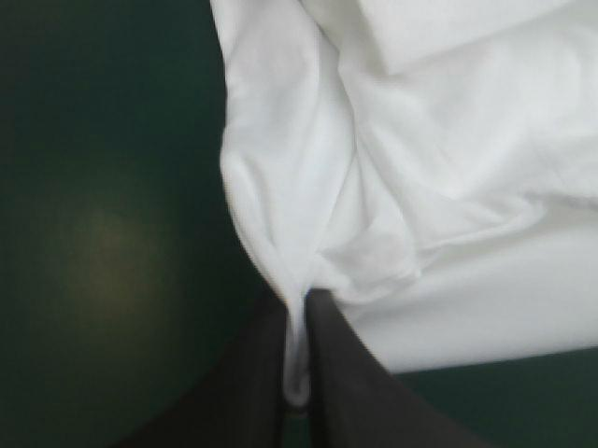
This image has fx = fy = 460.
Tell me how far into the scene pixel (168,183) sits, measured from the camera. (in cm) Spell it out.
Twenty centimetres.
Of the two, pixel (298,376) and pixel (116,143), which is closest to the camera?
Pixel (298,376).
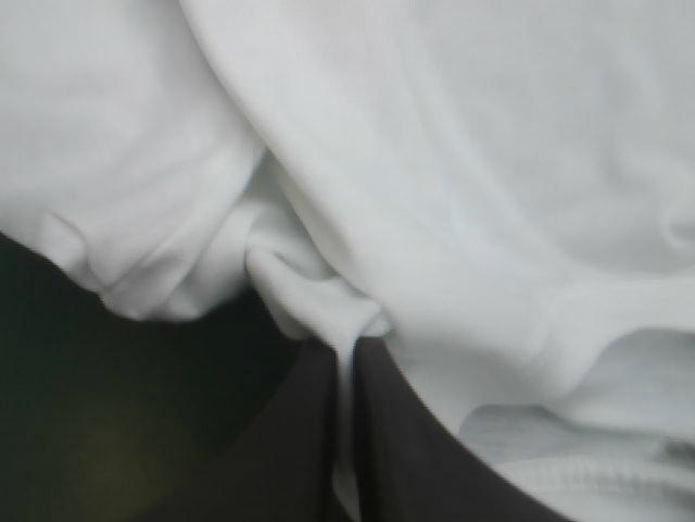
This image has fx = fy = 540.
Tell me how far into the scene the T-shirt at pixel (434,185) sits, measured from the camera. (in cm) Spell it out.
Fourteen centimetres.
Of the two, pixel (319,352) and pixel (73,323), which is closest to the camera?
Pixel (319,352).
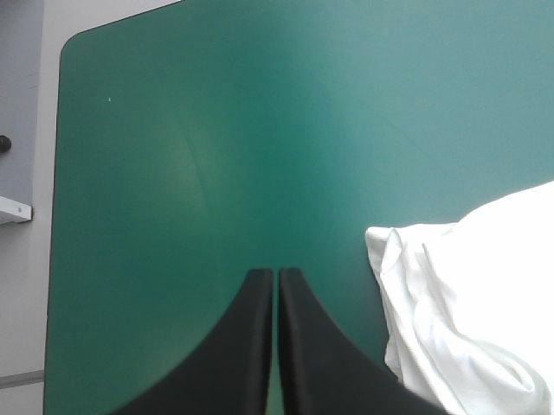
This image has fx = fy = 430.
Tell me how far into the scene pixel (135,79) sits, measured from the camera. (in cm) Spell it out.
Fifty-five centimetres.
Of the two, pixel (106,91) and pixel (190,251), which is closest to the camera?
Pixel (190,251).
